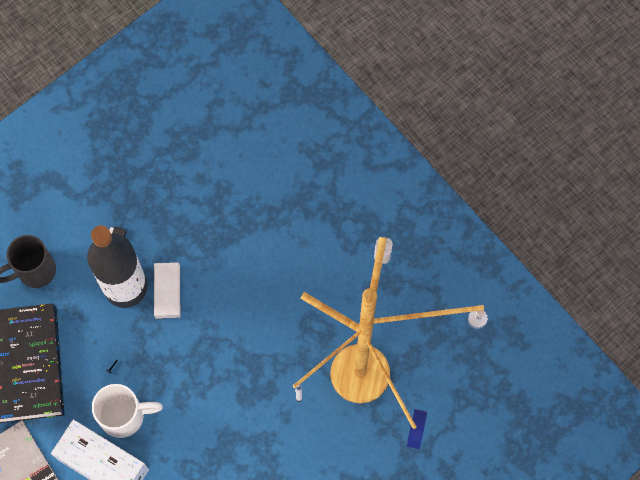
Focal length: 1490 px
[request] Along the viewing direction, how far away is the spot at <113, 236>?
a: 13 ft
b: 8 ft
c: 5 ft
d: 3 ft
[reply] b: 8 ft
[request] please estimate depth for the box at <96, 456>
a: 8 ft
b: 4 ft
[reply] a: 8 ft
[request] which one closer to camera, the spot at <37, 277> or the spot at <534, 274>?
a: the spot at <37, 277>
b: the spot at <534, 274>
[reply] a: the spot at <37, 277>
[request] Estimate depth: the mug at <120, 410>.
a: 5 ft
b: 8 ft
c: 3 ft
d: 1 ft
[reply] b: 8 ft
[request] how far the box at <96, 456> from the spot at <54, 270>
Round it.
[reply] 1 ft.
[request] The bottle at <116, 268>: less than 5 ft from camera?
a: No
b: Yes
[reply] a: No
